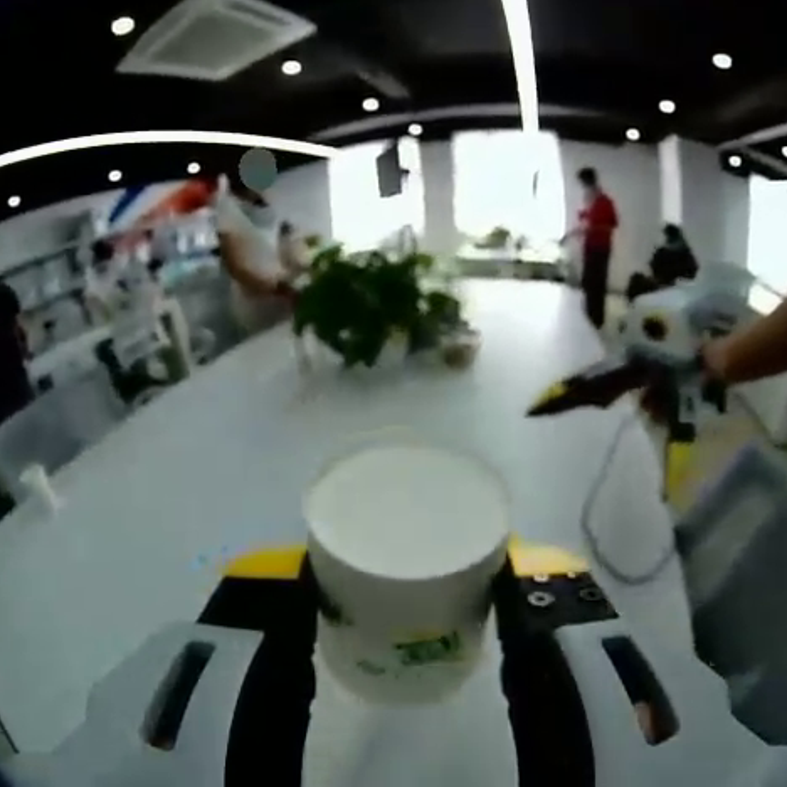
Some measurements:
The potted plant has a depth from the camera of 68.6cm.
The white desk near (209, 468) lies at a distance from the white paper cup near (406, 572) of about 60.5cm.
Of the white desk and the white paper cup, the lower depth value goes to the white paper cup.
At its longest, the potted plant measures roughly 38.1cm.
